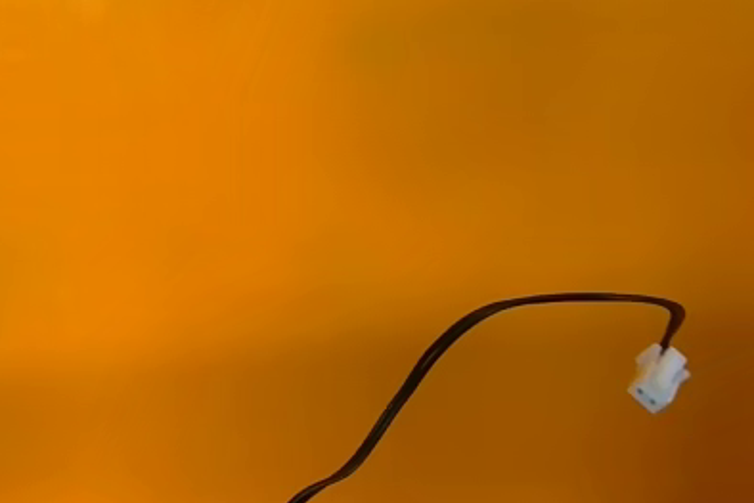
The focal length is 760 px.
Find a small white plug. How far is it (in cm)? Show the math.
Position in the image: (657, 381)
Edge pixels: (640, 400), (675, 349)
Span in pixels = √((675 − 640)² + (400 − 349)²) = 62 px
Actual span ≈ 1.3 cm
Distance = focal length × actual span ÷ span in pixels = 760 × 1.3 ÷ 62 = 15.9 cm
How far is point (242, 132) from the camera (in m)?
0.14
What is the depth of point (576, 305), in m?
0.15
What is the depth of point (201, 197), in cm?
14.3
